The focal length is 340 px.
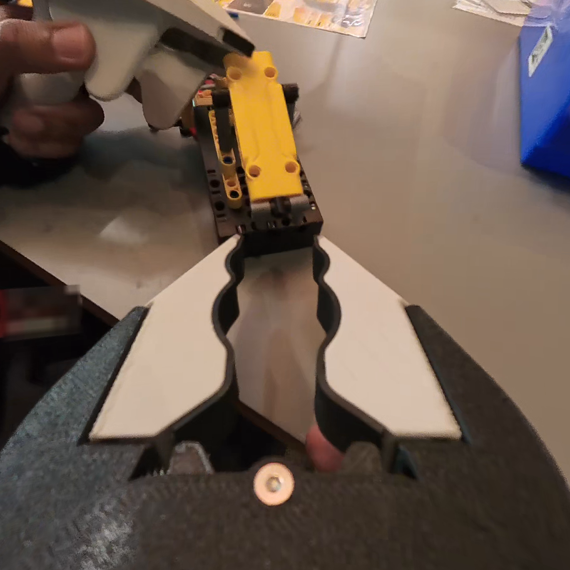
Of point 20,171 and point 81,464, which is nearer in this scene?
point 81,464

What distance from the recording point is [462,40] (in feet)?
1.195

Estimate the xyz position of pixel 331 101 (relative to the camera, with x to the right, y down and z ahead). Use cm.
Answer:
(3.9, -15.9, 28.1)

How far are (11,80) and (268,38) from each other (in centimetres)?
25.8

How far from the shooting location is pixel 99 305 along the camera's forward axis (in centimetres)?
16.9

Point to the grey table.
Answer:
(424, 262)

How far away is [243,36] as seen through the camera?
5.58 inches

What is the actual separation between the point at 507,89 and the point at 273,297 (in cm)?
32.3

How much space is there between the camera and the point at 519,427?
66 mm

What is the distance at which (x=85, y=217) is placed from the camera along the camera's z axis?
0.196 metres

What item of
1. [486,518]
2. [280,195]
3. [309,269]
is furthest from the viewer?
[309,269]

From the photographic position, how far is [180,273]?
18.3 cm

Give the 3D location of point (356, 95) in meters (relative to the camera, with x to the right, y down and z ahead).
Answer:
(0.063, -0.170, 0.290)

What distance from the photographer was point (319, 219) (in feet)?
0.552

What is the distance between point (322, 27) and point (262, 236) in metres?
0.320

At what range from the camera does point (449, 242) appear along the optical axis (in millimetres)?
209

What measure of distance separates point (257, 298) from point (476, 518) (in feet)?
0.453

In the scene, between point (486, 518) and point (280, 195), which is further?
point (280, 195)
